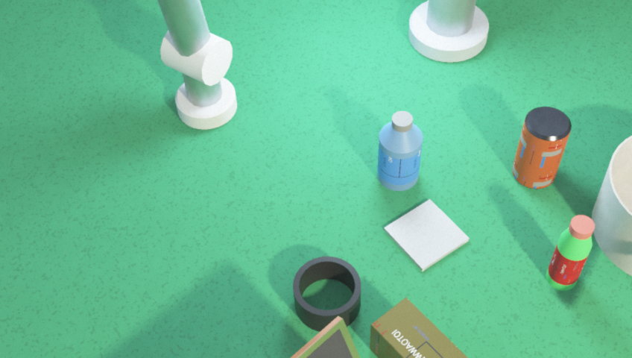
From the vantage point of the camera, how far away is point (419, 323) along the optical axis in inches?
40.55

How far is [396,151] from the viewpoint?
1177 mm

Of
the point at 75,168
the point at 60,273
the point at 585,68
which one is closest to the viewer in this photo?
the point at 60,273

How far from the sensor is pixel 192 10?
1.157 metres

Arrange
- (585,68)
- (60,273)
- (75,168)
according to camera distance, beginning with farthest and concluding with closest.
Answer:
(585,68)
(75,168)
(60,273)

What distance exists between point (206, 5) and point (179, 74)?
0.604ft

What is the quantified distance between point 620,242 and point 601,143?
0.229m

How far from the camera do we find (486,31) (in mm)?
1413

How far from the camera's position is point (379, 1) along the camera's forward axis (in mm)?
1521

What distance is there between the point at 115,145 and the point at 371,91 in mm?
437

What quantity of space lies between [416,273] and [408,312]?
125 mm

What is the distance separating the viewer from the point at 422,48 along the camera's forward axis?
141.3 cm

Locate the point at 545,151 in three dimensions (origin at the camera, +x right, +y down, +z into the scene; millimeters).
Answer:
(332, -40, 1167)

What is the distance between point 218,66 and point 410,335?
51.9 cm

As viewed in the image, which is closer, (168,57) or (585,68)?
(168,57)

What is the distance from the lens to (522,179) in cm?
123.4

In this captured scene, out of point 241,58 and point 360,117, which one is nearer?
point 360,117

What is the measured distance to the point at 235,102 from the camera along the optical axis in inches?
52.90

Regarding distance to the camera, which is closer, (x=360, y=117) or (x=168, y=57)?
(x=168, y=57)

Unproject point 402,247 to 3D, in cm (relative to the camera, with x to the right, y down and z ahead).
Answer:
(12.6, 9.9, 117.7)

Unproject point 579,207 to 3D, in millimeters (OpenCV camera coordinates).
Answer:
(397, 43, 1219)

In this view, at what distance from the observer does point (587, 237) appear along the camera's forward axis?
1041mm

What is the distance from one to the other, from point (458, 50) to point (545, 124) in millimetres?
282
